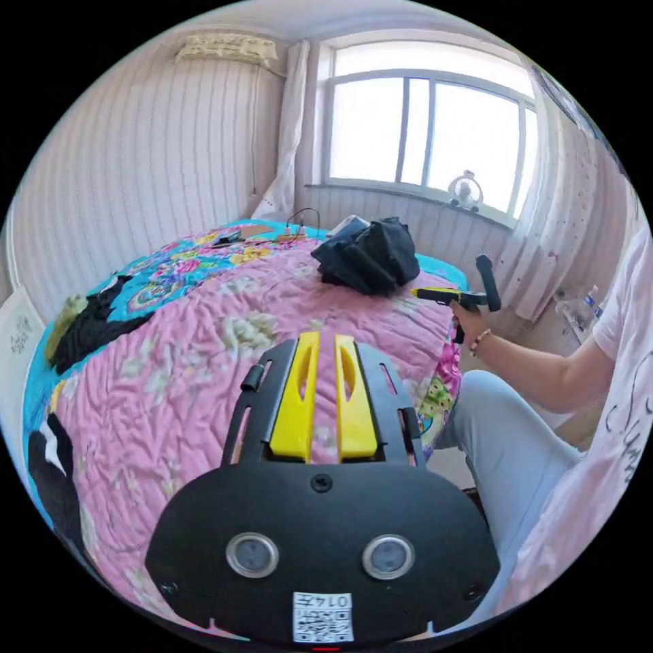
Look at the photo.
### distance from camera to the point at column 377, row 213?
2.05 m.

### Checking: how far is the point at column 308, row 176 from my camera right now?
2.18 m.

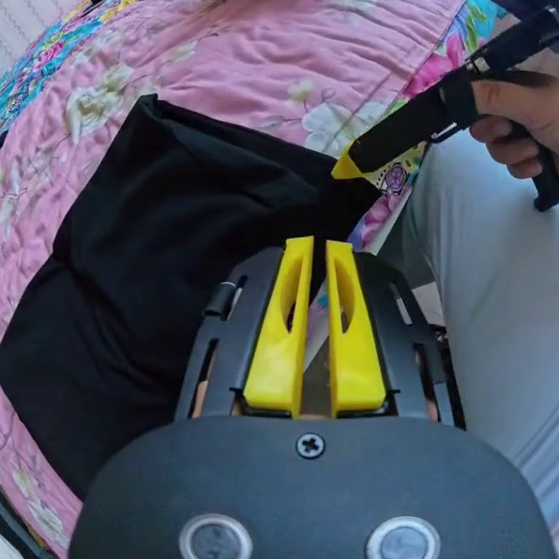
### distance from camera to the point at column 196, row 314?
0.32 m.

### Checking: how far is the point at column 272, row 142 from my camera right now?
0.31 m.

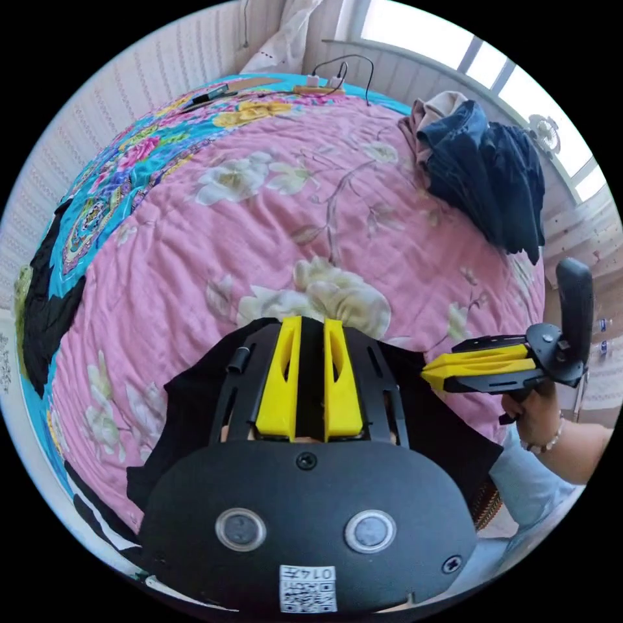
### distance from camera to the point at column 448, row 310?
0.28 m.

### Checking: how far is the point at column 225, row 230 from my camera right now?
0.26 m.

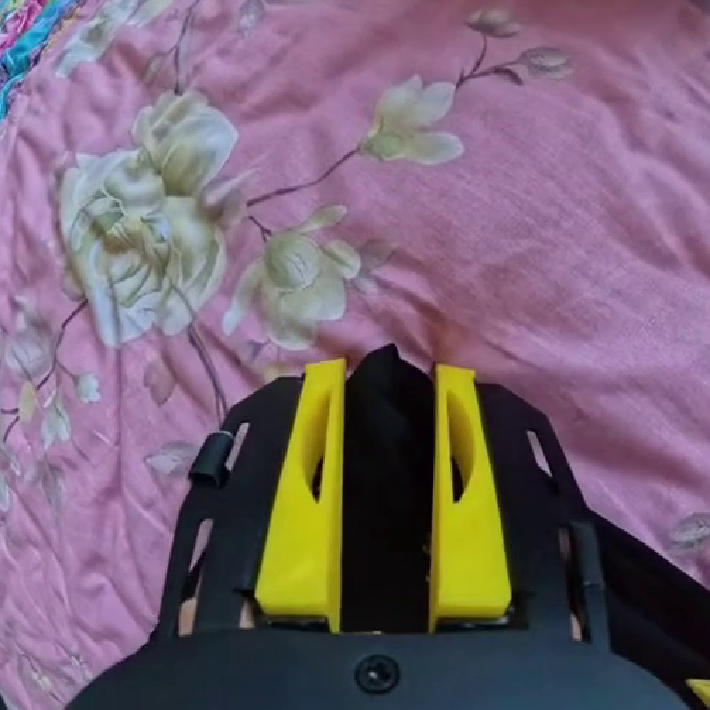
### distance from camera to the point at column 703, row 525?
0.17 m.

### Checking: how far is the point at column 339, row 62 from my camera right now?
0.27 m.

